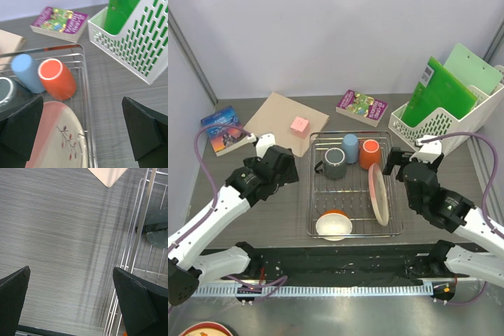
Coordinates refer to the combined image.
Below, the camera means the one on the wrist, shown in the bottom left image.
Depth reading at the spot at 3,223? I need it in centimetres. Digits only.
30.0
Depth reading at the spot at 139,207? I need it in centimetres. Digits only.
32.7
Depth reading at the spot at 0,221? I need it in centimetres. Digits only.
29.9
Depth reading at the spot at 66,226? I need it in centimetres. Digits only.
31.3
Depth reading at the spot at 89,285? I need it in centimetres. Digits only.
32.3
Depth reading at the spot at 11,285? I need it in centimetres. Digits only.
10.1
